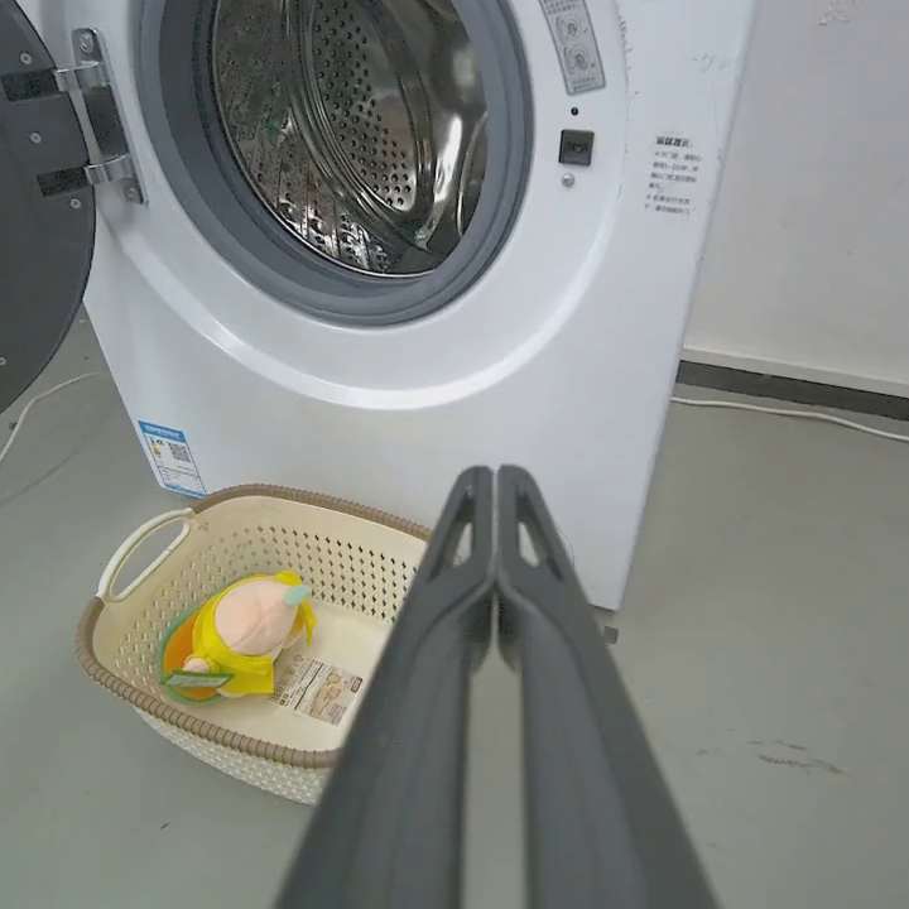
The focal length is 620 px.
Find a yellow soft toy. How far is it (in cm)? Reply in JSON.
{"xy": [245, 626], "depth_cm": 52.5}
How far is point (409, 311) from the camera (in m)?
0.548
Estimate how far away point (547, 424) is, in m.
0.545
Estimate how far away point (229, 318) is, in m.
0.620
